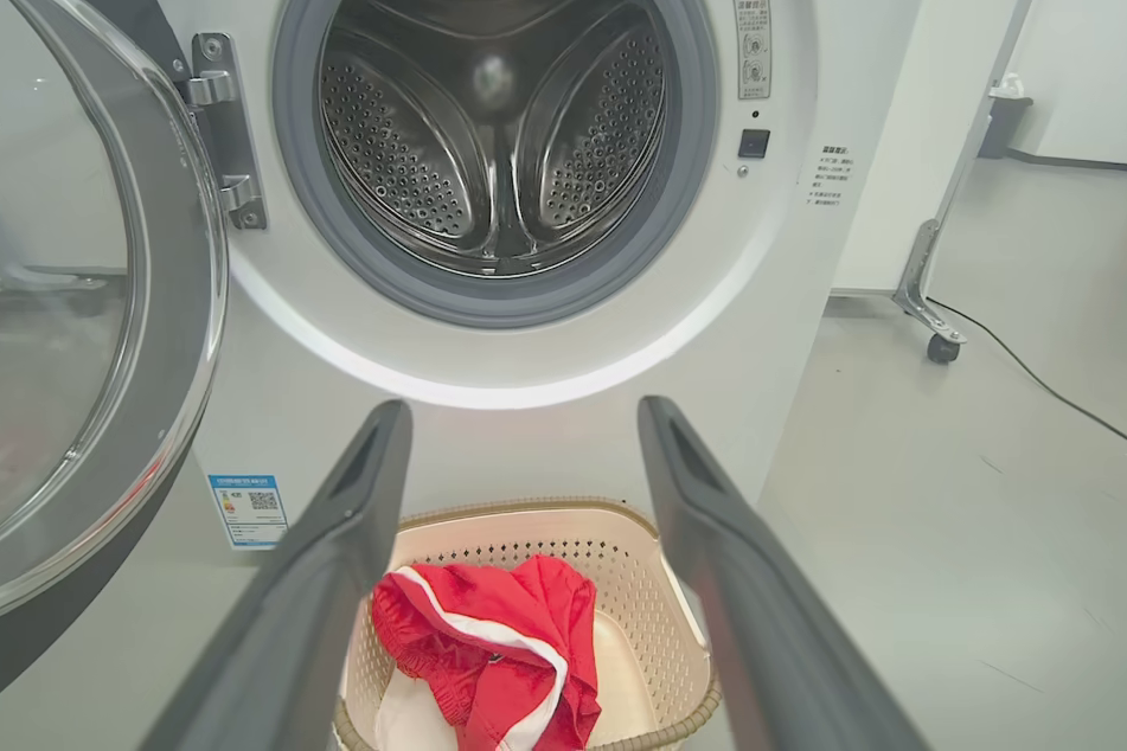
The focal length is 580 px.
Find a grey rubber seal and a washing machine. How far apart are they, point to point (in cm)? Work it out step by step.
Grey rubber seal: at (474, 302), depth ≈ 48.3 cm
Washing machine: at (248, 166), depth ≈ 41.3 cm
Offset in the image plane ≈ 18.5 cm
Depth offset = 48.3 − 41.3 = 7.0 cm
Distance = √(offset in the image plane² + depth offset²) = √(18.5² + 7.0²) = 19.8 cm
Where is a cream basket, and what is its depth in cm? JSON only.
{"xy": [659, 687], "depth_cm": 46.0}
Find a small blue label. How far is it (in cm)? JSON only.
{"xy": [248, 498], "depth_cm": 54.9}
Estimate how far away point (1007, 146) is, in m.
2.686
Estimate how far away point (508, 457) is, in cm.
54.0
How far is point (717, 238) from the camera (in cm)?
46.2
